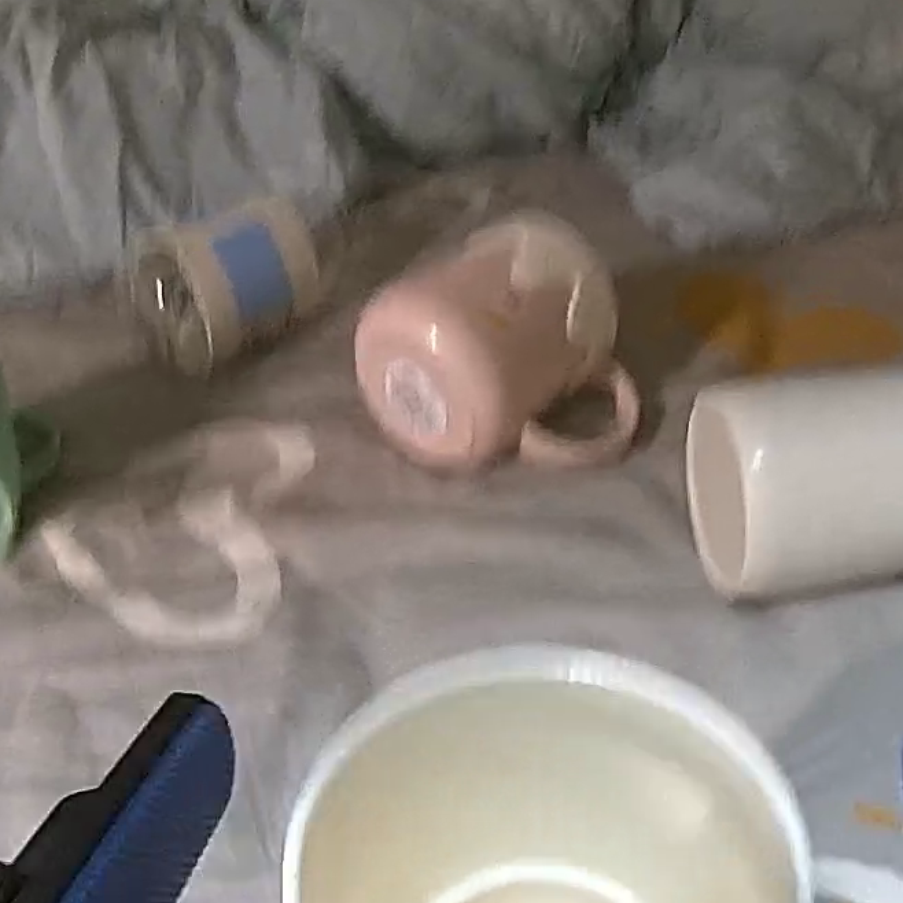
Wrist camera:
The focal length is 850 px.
If this photo were mirrored left-to-right, would the pink-based mug appear on the right or left of the white cup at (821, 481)?
right

If a cloth were dragged sideways across the view toward the right, which would be the final one it met, the white cup or the pink-based mug?
the white cup

